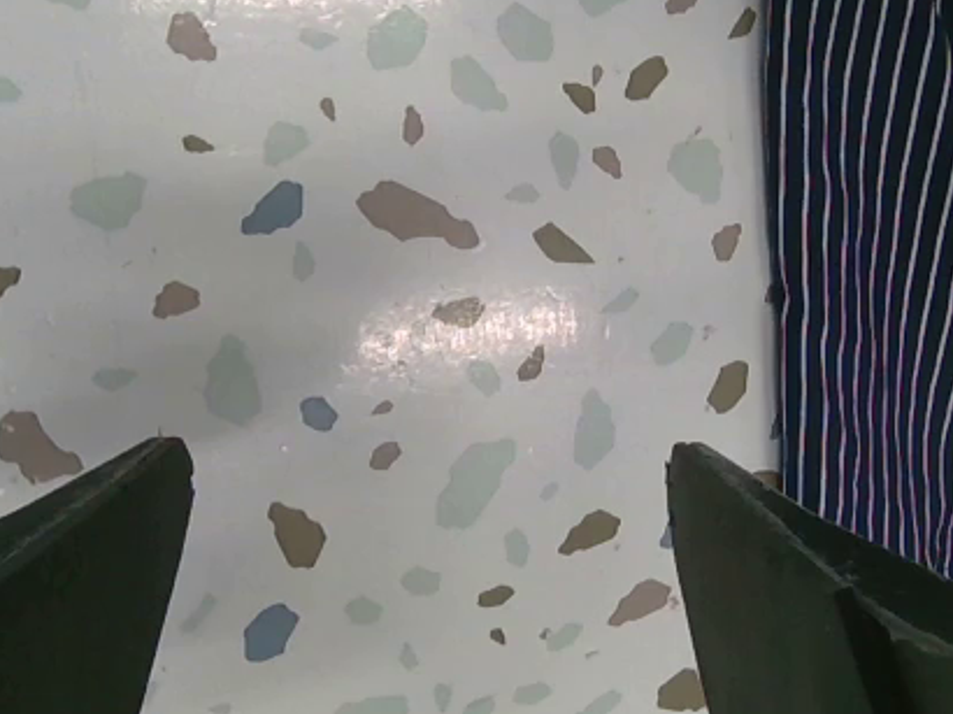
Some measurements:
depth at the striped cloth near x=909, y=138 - 257 millimetres
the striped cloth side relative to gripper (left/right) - right
